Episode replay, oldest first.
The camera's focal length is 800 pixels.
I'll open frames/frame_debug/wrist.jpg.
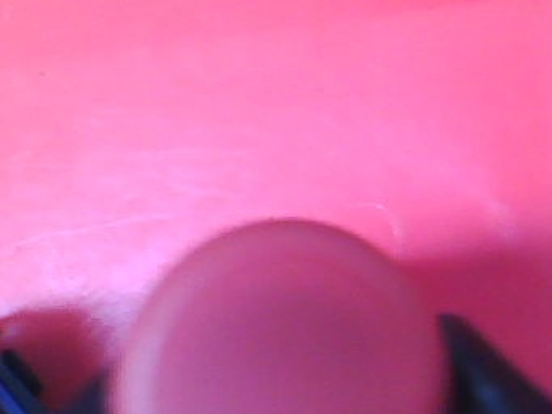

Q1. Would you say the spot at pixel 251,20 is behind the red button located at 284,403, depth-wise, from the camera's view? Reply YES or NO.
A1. YES

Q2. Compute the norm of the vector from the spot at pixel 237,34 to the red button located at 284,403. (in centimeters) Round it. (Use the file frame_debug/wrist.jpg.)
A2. 12 cm

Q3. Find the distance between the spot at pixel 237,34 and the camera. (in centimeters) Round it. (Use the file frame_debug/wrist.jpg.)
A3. 18 cm

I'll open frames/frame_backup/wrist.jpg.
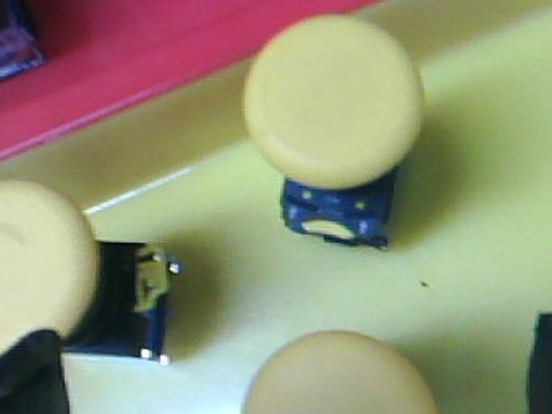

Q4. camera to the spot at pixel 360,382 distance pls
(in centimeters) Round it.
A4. 15 cm

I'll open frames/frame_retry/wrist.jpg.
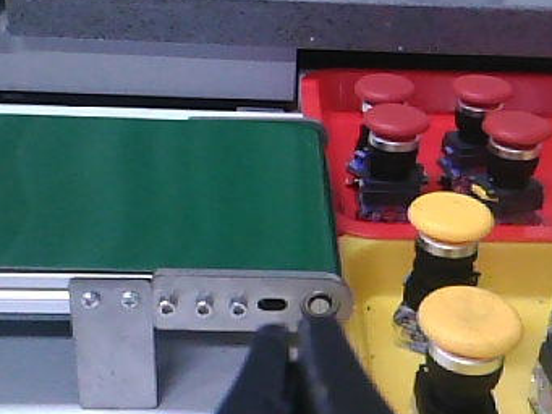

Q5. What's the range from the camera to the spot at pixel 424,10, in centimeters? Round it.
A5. 59 cm

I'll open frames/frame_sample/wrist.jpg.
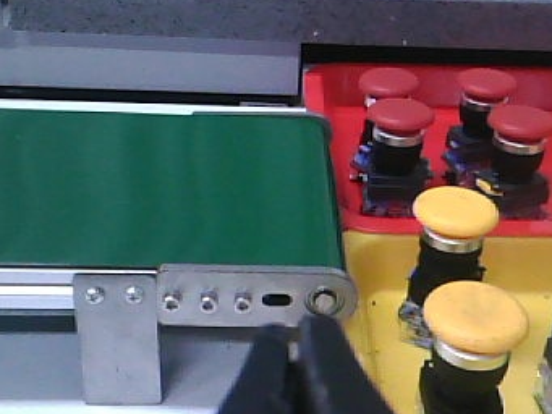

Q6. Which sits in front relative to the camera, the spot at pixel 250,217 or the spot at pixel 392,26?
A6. the spot at pixel 250,217

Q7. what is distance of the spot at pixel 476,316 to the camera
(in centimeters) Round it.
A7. 29 cm

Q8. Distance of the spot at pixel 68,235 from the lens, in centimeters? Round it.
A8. 34 cm

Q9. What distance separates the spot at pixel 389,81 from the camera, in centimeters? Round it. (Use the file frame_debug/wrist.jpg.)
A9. 18 cm

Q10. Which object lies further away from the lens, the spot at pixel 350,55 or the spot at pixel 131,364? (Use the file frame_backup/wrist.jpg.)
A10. the spot at pixel 131,364

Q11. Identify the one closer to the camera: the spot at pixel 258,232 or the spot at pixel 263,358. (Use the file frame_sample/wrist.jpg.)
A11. the spot at pixel 263,358

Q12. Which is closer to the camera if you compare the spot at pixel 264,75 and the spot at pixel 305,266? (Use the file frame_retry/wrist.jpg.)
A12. the spot at pixel 305,266

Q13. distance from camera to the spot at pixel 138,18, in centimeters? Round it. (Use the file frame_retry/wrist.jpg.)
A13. 59 cm

